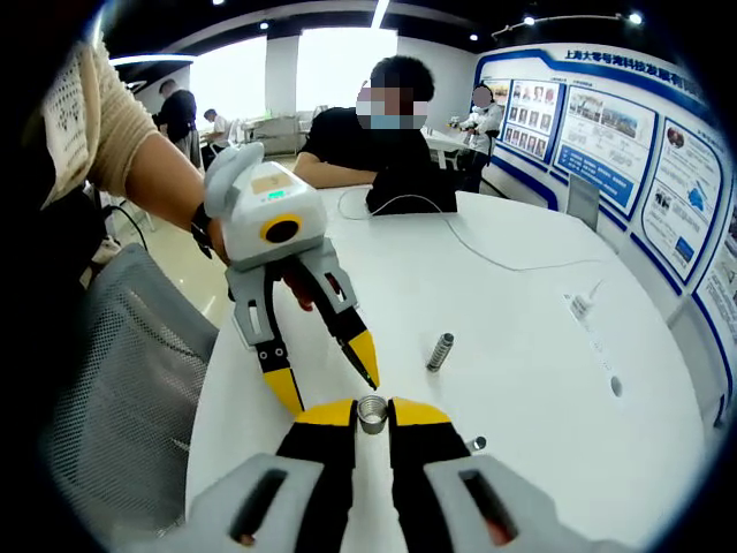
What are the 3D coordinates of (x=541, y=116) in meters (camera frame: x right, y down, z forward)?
(1.970, -1.959, 1.785)

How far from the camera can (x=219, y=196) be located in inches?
4.75

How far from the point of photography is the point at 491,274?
0.395 m

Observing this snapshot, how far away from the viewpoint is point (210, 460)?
15.0cm

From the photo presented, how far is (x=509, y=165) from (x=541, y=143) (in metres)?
0.710

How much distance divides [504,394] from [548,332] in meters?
0.150

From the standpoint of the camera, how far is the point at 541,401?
220 millimetres

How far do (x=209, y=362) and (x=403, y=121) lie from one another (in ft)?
2.435

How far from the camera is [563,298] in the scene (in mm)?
363

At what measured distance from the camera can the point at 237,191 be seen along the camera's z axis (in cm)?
12.7

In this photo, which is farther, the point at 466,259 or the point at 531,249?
the point at 531,249

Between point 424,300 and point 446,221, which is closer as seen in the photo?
point 424,300

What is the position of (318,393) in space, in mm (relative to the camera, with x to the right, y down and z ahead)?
(-56, 111, 227)

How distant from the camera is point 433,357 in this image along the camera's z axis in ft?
0.798

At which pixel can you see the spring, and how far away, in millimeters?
[371, 413], 119 millimeters

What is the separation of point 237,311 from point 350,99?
14.321 ft

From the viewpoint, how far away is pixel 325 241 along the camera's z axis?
20.1 cm

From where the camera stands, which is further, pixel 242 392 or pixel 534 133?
pixel 534 133
